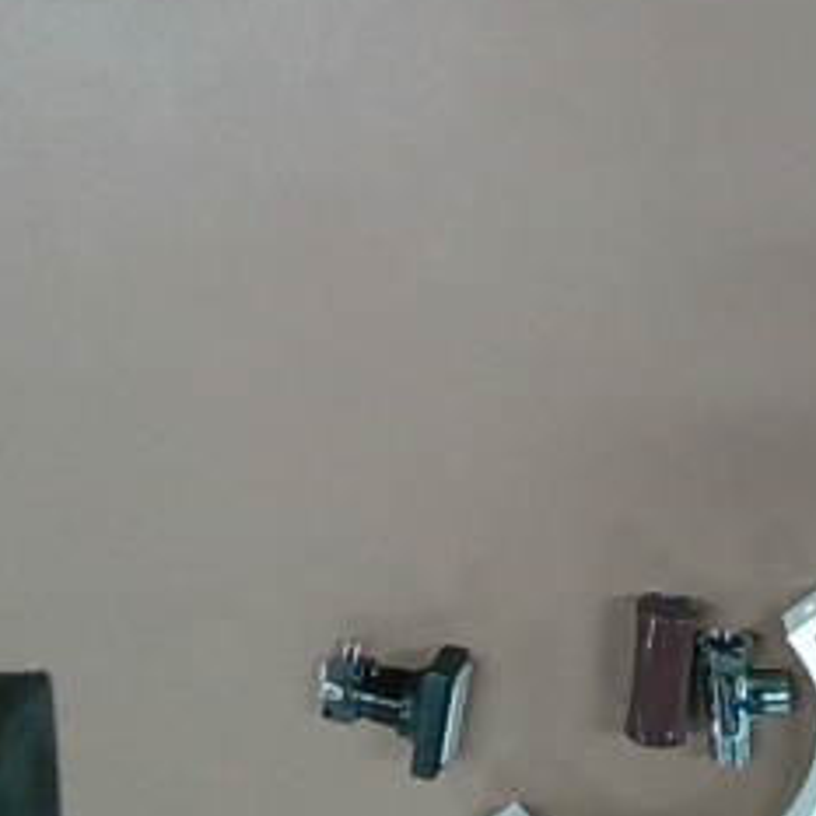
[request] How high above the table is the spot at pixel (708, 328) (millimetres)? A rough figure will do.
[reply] It's 0 mm up.
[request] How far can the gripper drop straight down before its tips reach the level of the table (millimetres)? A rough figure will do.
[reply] The tips are 444 mm up.
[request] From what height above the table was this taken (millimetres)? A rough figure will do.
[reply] It's 601 mm up.
